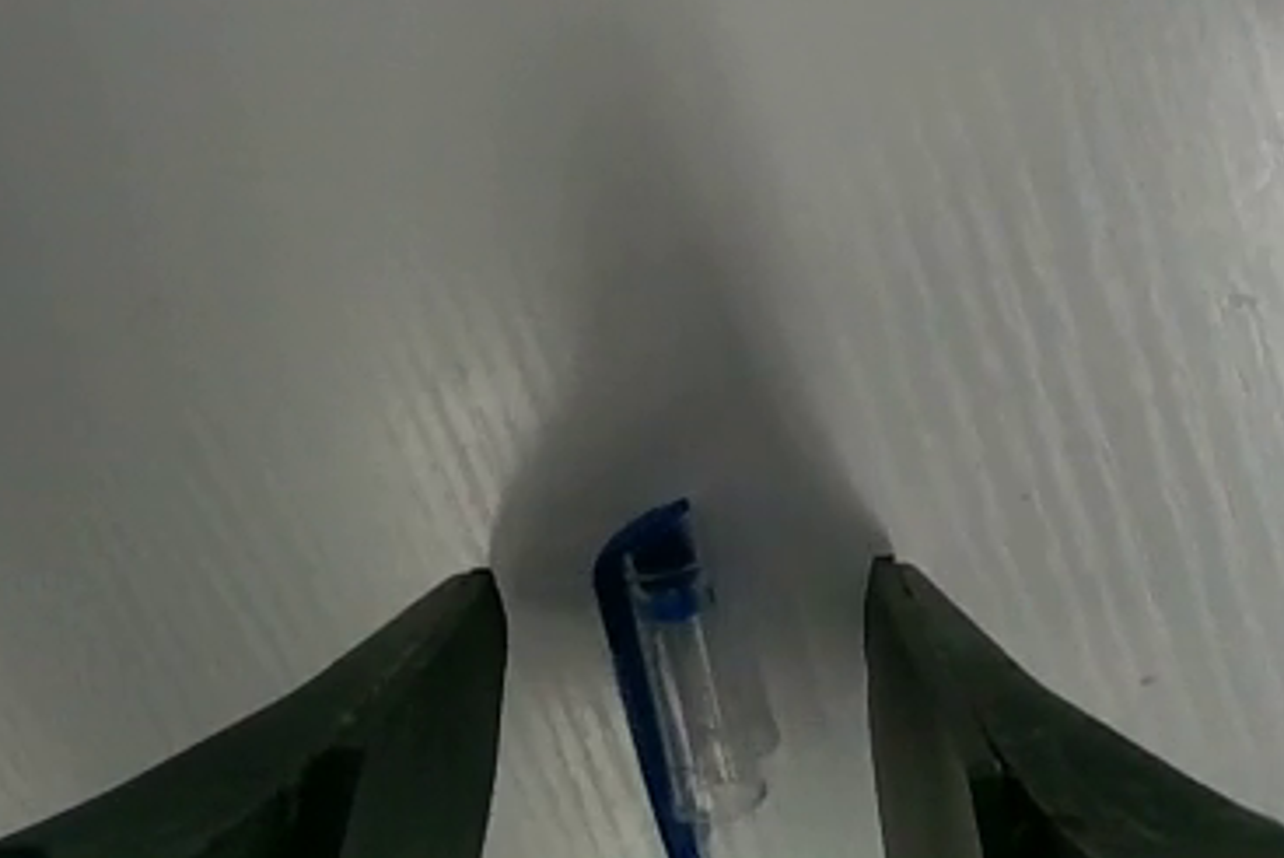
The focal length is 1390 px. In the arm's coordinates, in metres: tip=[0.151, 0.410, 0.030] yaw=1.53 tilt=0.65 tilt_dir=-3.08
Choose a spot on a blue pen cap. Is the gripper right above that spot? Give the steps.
Blue pen cap: at (676, 698)
Where the gripper would land: (683, 595)
Offset right in the image ≈ 0.000 m
Offset up in the image ≈ -0.013 m
Image right, in the arm's axes = (cos(yaw), sin(yaw)) = (cos(1.53), sin(1.53)) = (0.041, 0.999)
Image up, in the arm's axes = (-sin(yaw), cos(yaw)) = (-0.999, 0.041)
Move = offset right × image right + offset up × image up = 0.000 × (0.041, 0.999) + (-0.013) × (-0.999, 0.041) = (0.013, -0.001) m
Goal = tip + move = (0.151, 0.410) + (0.013, -0.001) = (0.164, 0.409) m
Distance to move = √(0.013² + (-0.001)²) = 0.013 m
Lined up (within 0.02 m)? 0.013 < 0.02, so yes
